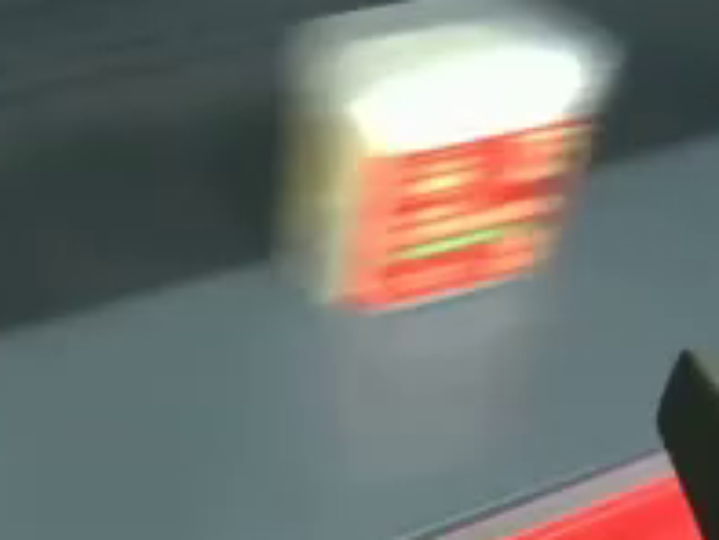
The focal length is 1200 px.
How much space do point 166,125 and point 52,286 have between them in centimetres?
12.0

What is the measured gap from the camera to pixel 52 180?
0.490 meters

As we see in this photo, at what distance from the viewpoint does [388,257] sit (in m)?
0.427

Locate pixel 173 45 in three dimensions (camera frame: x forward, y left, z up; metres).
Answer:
(0.593, 0.091, 0.108)

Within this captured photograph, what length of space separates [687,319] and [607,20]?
258 mm

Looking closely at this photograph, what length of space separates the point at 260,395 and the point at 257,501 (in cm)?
4.7

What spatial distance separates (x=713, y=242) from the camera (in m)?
0.496

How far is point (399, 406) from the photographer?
396 millimetres

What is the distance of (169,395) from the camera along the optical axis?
392mm

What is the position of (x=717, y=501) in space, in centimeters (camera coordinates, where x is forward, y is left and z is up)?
(12.9, -3.6, -2.4)

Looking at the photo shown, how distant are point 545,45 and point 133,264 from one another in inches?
6.27

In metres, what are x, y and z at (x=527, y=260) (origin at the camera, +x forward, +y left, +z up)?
(0.459, -0.058, 0.002)

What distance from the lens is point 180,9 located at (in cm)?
59.0

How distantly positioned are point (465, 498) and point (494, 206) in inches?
4.32

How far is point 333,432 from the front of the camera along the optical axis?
1.259 feet

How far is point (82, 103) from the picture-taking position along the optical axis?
0.540 m

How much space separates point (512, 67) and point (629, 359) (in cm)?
10.4

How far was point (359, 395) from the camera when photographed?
0.400 m
